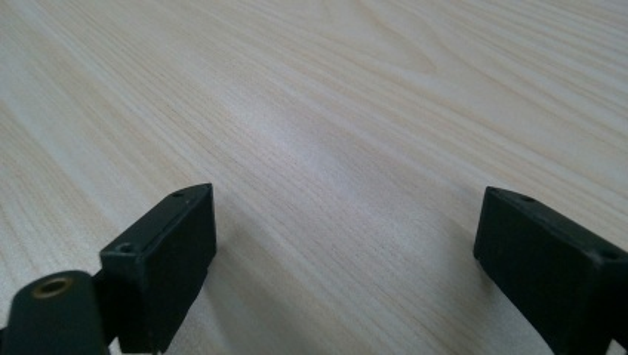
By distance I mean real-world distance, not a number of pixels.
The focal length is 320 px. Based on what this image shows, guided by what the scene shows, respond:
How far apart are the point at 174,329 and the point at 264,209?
2.06 inches

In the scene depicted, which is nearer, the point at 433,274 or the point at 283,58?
the point at 433,274

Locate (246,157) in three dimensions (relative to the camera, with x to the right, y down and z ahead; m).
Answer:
(-0.025, -0.007, 0.121)

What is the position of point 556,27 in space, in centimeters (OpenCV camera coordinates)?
(11.8, -7.3, 15.5)

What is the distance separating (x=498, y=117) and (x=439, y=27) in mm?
56

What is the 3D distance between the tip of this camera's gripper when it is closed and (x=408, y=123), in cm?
4.3

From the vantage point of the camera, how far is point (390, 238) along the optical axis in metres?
0.106

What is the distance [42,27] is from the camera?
6.19 inches

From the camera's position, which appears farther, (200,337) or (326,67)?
(326,67)

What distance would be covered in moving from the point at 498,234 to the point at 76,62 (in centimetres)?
18.0

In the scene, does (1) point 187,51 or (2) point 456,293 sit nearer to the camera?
(2) point 456,293

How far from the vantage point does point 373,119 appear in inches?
5.08

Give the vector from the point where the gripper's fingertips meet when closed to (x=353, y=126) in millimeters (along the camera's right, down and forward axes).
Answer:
(7, -27, 15)

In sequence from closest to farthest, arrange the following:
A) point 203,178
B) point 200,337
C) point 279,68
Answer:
1. point 200,337
2. point 203,178
3. point 279,68

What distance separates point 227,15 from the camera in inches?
6.28

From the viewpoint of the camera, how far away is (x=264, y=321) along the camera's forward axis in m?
0.095

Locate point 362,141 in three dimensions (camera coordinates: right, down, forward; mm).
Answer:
(19, -14, 124)

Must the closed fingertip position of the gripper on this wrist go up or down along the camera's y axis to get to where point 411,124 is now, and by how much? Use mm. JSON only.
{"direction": "up", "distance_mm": 27}

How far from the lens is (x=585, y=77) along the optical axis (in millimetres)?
139

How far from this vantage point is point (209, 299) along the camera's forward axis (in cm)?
9.7

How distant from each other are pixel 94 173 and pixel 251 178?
0.058 metres

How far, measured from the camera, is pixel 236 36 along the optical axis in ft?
0.499

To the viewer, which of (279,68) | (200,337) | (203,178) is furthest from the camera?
(279,68)

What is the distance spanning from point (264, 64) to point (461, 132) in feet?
0.289

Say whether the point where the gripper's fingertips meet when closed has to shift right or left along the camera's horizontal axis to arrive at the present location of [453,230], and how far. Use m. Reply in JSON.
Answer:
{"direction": "right", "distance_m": 0.038}

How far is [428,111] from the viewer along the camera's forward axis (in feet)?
0.430

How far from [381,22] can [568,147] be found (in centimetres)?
9.7
